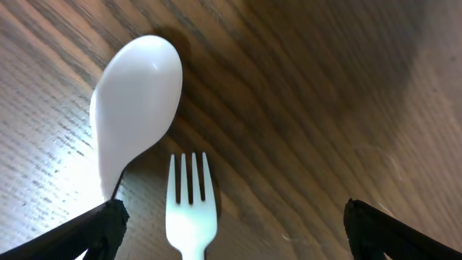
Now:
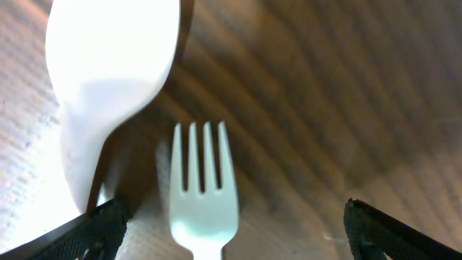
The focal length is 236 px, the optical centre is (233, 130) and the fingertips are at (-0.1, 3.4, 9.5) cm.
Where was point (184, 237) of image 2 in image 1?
[176, 239]
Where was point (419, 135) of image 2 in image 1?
[342, 156]
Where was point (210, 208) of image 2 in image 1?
[196, 216]
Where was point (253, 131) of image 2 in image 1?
[226, 157]
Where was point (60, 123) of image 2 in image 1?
[85, 155]
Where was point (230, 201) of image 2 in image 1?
[211, 210]
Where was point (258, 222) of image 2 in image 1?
[232, 227]
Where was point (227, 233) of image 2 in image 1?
[208, 236]
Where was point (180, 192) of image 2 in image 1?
[174, 204]
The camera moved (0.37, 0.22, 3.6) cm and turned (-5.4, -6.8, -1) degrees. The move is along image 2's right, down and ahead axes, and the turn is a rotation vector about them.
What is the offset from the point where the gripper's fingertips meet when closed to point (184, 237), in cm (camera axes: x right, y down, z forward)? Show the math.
In image 1: (176, 239)
Lens distortion: small
Corrected for the turn = (176, 239) rotated by (5.4, 6.8, 1) degrees = (205, 210)
Shift in y = 210 - 237 = -27 px
Pixels from centre = 210 - 130 = 80 px
Depth = (focal length * move down - pixels from centre * move ahead) / shift = (236 * 0.22 - 80 * 3.6) / (-27) = (51.92 - 288) / (-27) = -236.08 / (-27) = 8.7 cm
Right of the camera = (x - centre x) * depth / focal length = (184 - 233) * 8.7 / 236 = -1.8 cm
Down from the camera = (y - centre y) * depth / focal length = (237 - 130) * 8.7 / 236 = 3.9 cm
From the fingertips = (right, down, depth) - fingertips = (-1.8, 3.9, 8.7) - (-0.1, 3.4, 9.5) = (-1.7, 0.5, -0.8) cm
Between the fingers? yes
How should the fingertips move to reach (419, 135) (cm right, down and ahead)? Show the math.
In image 1: (342, 156)
Lens distortion: small
Corrected for the turn = (342, 156) rotated by (5.4, 6.8, 1) degrees = (377, 137)
Shift in x = 377 - 419 = -42 px
Pixels from centre = 377 - 233 = 144 px
Depth = (focal length * move right - pixels from centre * move ahead) / shift = (236 * 0.37 - 144 * 3.6) / (-42) = (87.32 - 518.4) / (-42) = -431.08 / (-42) = 10.3 cm
Right of the camera: about 8.3 cm
Down from the camera: about 0.2 cm
From the fingertips = (right, down, depth) - fingertips = (8.3, 0.2, 10.3) - (-0.1, 3.4, 9.5) = (8.4, -3.2, 0.8) cm
Between the fingers? no
